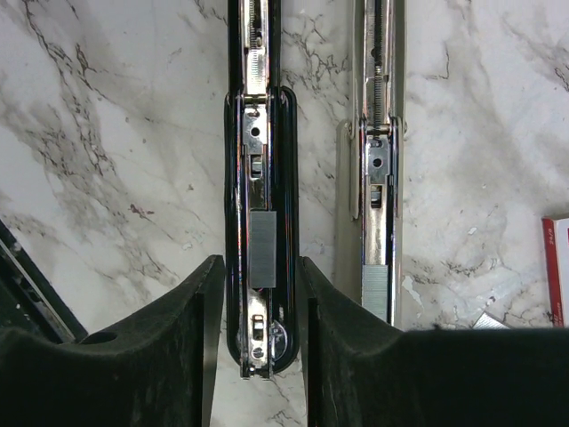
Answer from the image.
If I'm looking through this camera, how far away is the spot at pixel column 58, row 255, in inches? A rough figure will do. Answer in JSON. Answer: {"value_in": 9}
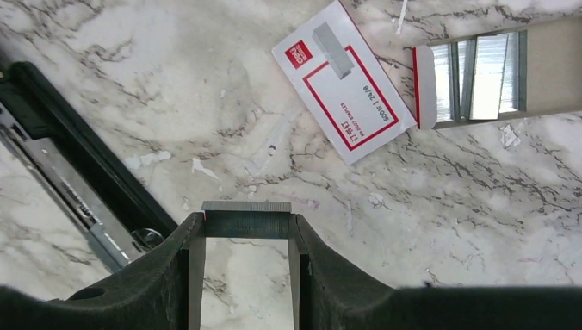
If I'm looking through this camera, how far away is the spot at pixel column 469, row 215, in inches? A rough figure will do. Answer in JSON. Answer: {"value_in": 8}
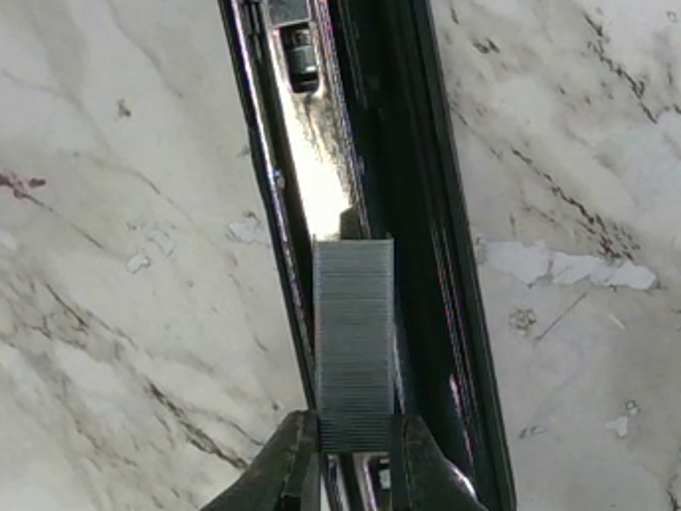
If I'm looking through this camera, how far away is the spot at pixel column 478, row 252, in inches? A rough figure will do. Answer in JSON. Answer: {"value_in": 7}
